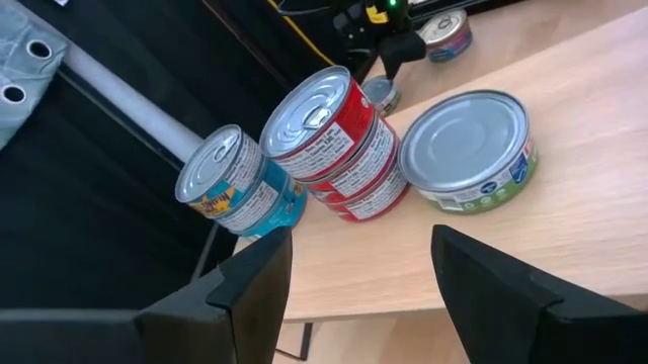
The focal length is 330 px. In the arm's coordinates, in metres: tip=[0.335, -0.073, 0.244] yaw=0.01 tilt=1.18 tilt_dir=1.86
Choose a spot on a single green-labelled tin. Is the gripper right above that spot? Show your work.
Single green-labelled tin: at (468, 152)
Spot straight below the gripper: (462, 338)
Gap right in the image ~ 0.042 m
Gap up in the image ~ 0.098 m
Image right, in the arm's axes = (cos(yaw), sin(yaw)) = (cos(0.01), sin(0.01)) = (1.000, 0.010)
Image up, in the arm's axes = (-sin(yaw), cos(yaw)) = (-0.010, 1.000)
Move = gap right * image right + gap up * image up = 0.042 * (1.000, 0.010) + 0.098 * (-0.010, 1.000) = (0.041, 0.098) m
New position = tip + move = (0.335, -0.073) + (0.041, 0.098) = (0.376, 0.025) m
Length of the move = sqrt(0.041**2 + 0.098**2) = 0.106 m
Lined up (within 0.02 m)? 0.106 >= 0.02, so no
